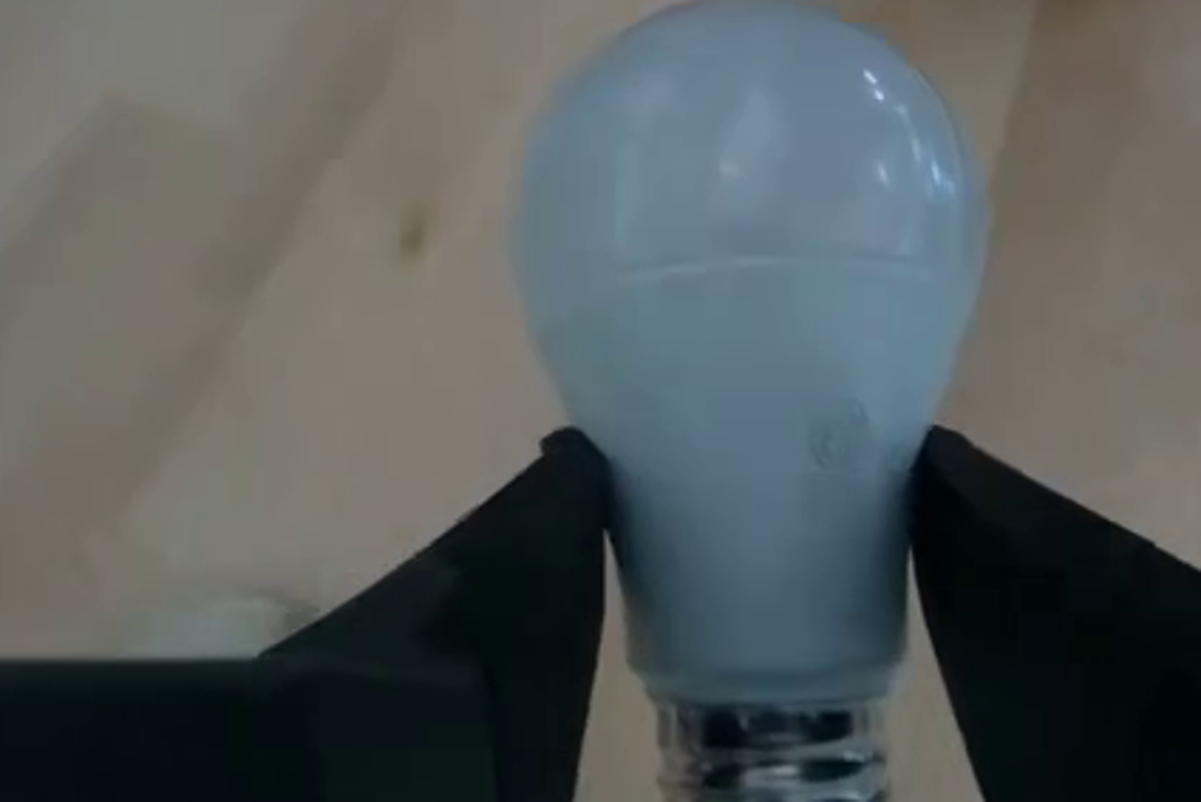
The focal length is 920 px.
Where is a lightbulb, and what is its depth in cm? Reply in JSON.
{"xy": [752, 225], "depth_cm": 9.0}
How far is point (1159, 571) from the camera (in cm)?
7.2
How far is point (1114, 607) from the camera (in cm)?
6.6
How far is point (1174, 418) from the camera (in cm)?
29.5
